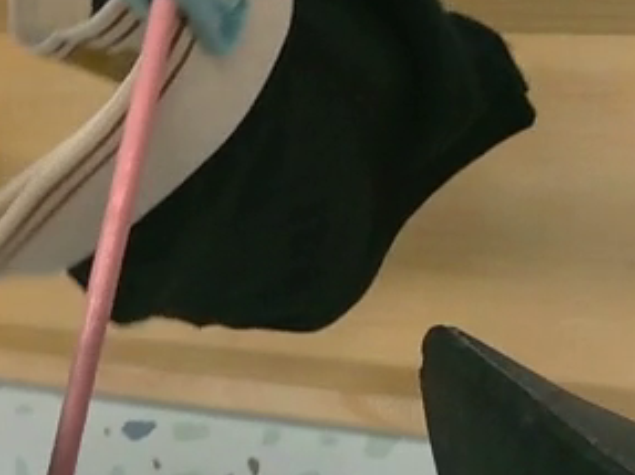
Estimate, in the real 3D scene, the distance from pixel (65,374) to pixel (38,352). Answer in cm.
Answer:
6.5 cm
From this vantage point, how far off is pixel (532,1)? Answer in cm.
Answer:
46.2 cm
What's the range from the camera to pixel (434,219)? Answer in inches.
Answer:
18.8 in
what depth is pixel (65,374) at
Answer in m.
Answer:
0.437 m
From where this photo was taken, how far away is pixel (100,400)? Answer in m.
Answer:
0.484 m
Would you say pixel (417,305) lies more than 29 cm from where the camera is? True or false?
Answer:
true
